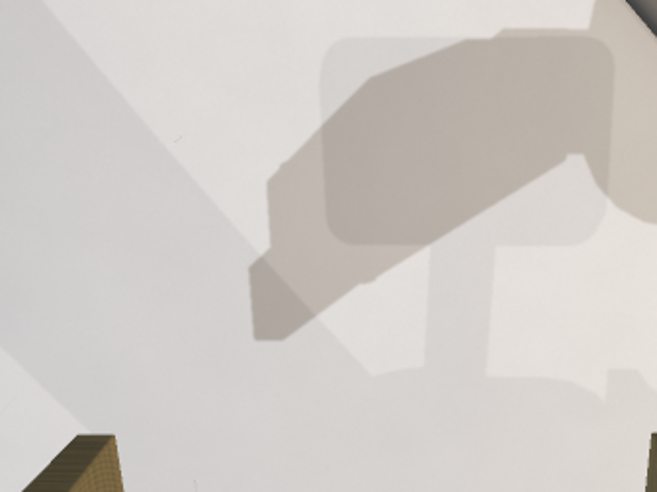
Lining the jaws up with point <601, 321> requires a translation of 4.9 cm right and 1.4 cm up.
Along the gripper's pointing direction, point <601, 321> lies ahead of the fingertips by 4.0 cm.
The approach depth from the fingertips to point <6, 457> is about 4.4 cm.
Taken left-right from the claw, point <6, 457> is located 10.0 cm left.
